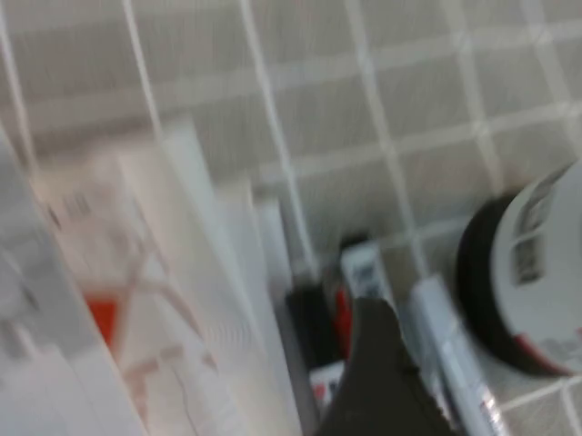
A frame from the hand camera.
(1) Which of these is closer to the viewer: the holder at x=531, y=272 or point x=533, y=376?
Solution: The holder at x=531, y=272.
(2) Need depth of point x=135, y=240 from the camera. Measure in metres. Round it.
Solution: 0.18 m.
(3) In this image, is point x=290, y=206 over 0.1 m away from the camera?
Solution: Yes
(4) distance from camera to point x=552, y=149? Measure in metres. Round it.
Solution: Somewhere near 0.26 m.
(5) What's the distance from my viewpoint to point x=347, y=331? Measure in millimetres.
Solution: 211 mm or so.
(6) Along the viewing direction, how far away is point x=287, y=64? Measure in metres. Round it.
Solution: Somewhere near 0.24 m.
